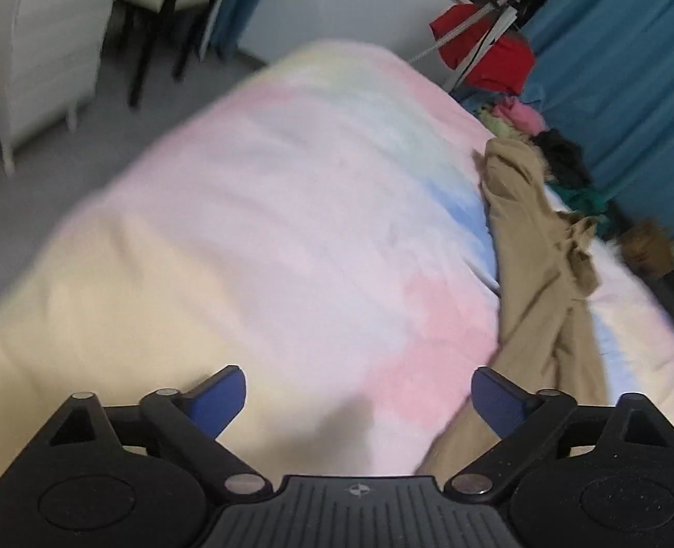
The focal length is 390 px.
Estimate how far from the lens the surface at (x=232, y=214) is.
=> I'd say 23.8 cm.
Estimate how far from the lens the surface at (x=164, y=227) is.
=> I'd say 21.0 cm.
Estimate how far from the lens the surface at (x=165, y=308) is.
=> I'd say 18.2 cm.
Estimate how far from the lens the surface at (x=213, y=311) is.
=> I'd say 19.4 cm.
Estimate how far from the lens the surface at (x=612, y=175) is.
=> I'd say 153.7 cm.
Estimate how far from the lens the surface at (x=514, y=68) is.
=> I'd say 114.3 cm.
